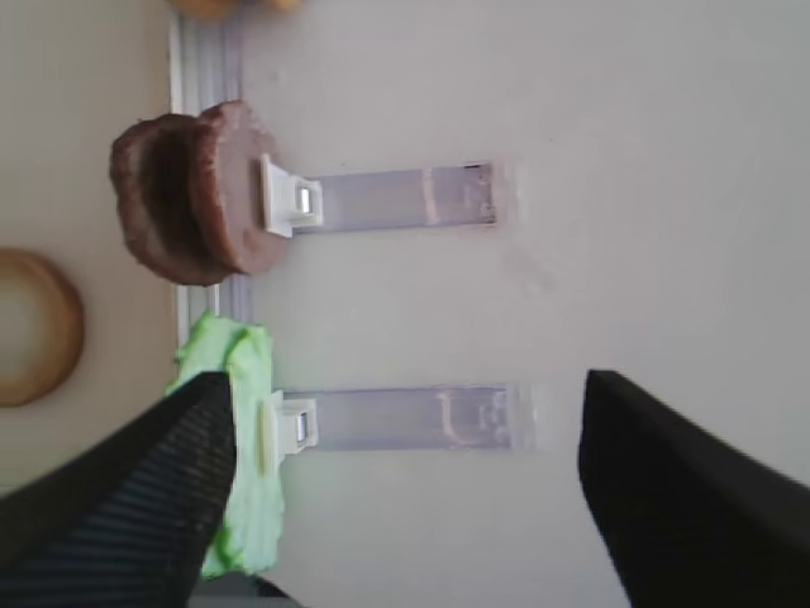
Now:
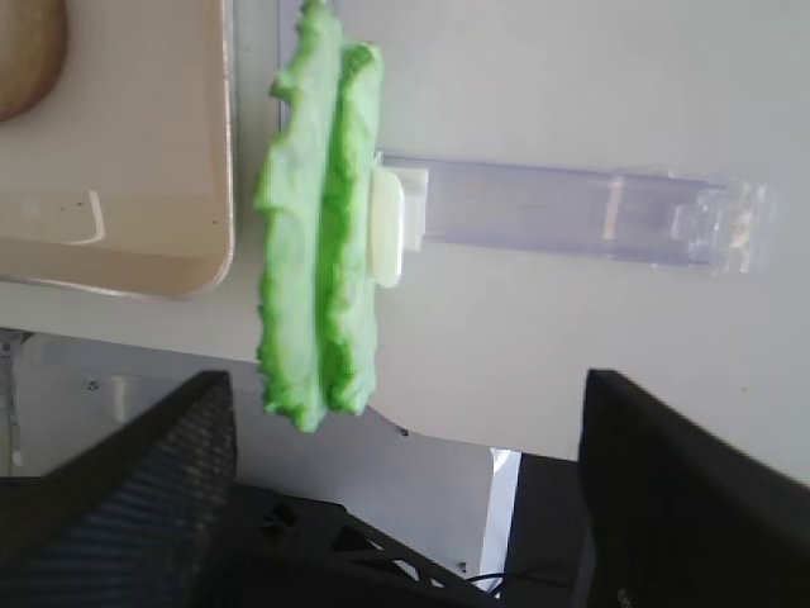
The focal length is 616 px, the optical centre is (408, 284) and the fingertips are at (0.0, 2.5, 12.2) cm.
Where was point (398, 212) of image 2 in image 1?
[275, 425]
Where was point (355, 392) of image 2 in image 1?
[241, 562]
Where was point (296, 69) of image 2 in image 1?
[189, 347]
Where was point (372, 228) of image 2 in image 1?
[259, 438]
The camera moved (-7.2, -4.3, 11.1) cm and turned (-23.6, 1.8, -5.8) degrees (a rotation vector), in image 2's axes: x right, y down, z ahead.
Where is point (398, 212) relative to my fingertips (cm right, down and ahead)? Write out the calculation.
Match in image 1: (275, 425)
Lens distortion: small
Corrected for the turn = (275, 425) rotated by (23.6, -1.8, 5.8) degrees = (254, 153)
Disparity in x = 254 - 398 = -144 px
Pixels from centre = 254 - 408 = -154 px
Depth = (focal length * move right - pixels from centre * move ahead) / disparity = (616 * (-7.2) - (-154) * 11.1) / (-144) = (-4435.2 - (-1709.4)) / (-144) = -2725.8 / (-144) = 18.9 cm
Right of the camera = (x - centre x) * depth / focal length = (398 - 408) * 18.9 / 616 = -0.3 cm
Down from the camera = (y - centre y) * depth / focal length = (212 - 284) * 18.9 / 616 = -2.2 cm
From the fingertips = (right, down, depth) - fingertips = (-0.3, -2.2, 18.9) - (0.0, 2.5, 12.2) = (-0.3, -4.7, 6.7) cm
If I closed now, would that point be between the fingertips? no
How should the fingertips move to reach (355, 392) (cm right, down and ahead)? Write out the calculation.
Match in image 1: (241, 562)
Lens distortion: small
Corrected for the turn = (241, 562) rotated by (23.6, -1.8, 5.8) degrees = (222, 276)
Disparity in x = 222 - 355 = -133 px
Pixels from centre = 222 - 408 = -186 px
Depth = (focal length * move right - pixels from centre * move ahead) / disparity = (616 * (-7.2) - (-186) * 11.1) / (-133) = (-4435.2 - (-2064.6)) / (-133) = -2370.6 / (-133) = 17.8 cm
Right of the camera = (x - centre x) * depth / focal length = (355 - 408) * 17.8 / 616 = -1.5 cm
Down from the camera = (y - centre y) * depth / focal length = (392 - 284) * 17.8 / 616 = 3.1 cm
From the fingertips = (right, down, depth) - fingertips = (-1.5, 3.1, 17.8) - (0.0, 2.5, 12.2) = (-1.5, 0.6, 5.6) cm
If I closed now, would that point be between the fingertips? no
